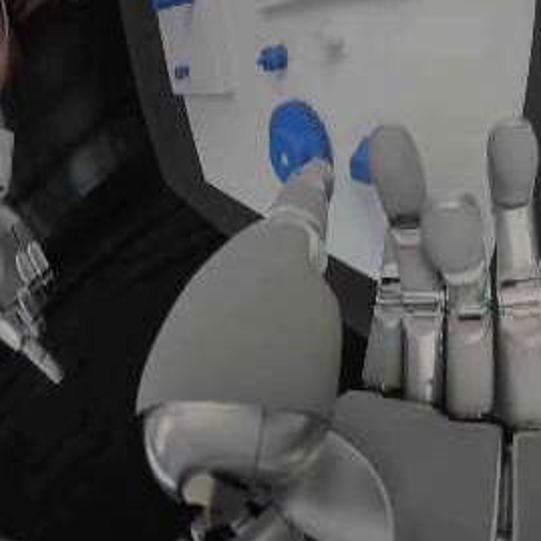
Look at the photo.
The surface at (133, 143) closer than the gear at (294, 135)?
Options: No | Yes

No

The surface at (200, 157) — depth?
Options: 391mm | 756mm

391mm

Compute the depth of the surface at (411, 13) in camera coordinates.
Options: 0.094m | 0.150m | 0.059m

0.094m

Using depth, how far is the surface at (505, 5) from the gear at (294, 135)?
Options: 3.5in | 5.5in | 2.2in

5.5in

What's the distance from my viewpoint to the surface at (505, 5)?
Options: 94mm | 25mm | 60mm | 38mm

60mm

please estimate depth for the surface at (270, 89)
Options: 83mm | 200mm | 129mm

200mm

